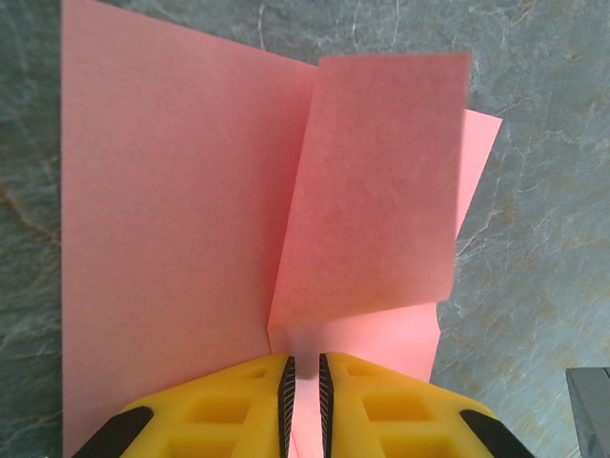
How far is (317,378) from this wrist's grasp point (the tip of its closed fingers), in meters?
0.007

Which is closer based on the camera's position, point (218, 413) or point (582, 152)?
point (218, 413)

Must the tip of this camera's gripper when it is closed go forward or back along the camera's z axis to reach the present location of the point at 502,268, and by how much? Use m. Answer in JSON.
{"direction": "forward", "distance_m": 0.053}

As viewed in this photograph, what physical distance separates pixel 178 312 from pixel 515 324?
0.170m

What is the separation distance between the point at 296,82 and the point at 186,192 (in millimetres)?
27

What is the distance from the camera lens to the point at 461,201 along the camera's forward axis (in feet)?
0.366

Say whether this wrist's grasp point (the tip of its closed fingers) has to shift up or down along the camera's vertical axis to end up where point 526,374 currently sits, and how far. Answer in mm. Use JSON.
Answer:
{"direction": "down", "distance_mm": 52}

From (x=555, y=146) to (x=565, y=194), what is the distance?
0.033 meters

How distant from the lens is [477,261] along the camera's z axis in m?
0.132

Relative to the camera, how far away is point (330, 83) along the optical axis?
0.223 feet

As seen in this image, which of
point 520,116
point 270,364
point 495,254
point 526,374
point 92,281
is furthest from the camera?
point 526,374

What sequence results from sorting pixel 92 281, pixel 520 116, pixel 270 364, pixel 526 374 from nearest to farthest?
pixel 92 281 < pixel 270 364 < pixel 520 116 < pixel 526 374

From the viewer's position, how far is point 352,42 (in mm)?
70

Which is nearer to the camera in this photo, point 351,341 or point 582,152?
point 351,341

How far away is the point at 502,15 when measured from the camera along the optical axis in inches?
3.63

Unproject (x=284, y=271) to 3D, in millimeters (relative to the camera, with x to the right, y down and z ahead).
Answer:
(-3, 9, 80)

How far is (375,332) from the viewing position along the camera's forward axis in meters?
0.106

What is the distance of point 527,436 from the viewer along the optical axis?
288mm

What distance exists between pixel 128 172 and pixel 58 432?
0.157ft

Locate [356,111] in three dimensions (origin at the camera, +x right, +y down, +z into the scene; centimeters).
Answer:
(1.1, -2.3, 7.2)

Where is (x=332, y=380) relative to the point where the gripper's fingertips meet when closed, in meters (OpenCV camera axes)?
(0.005, -0.005, -0.019)

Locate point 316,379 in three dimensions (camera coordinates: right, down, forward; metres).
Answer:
(0.004, 0.039, 0.098)

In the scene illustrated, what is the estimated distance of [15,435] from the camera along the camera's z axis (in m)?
0.061

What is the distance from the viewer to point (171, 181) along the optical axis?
0.060 m

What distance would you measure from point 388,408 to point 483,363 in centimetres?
12.6

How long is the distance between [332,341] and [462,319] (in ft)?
0.235
